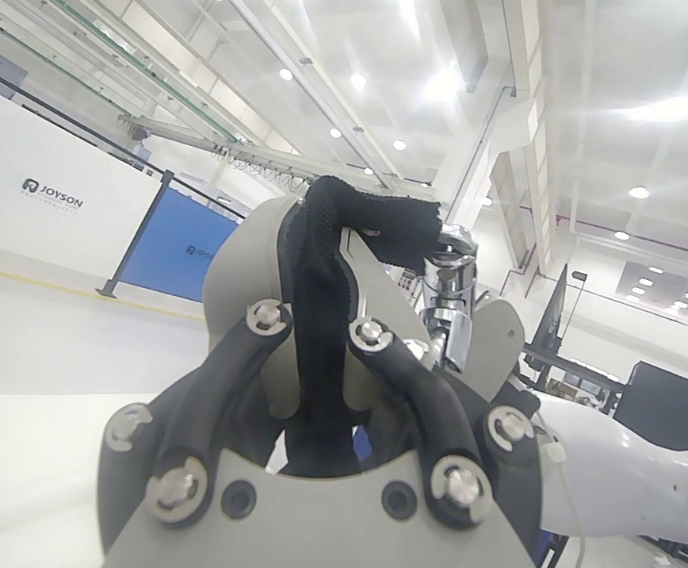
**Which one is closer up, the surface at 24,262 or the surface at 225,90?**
the surface at 24,262

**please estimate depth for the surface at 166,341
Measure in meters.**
about 2.86 m

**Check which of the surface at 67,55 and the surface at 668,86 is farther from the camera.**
the surface at 67,55

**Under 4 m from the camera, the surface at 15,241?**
yes

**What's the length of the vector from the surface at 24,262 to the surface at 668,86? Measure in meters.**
about 5.58 m

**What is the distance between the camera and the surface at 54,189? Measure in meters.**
about 2.48 m

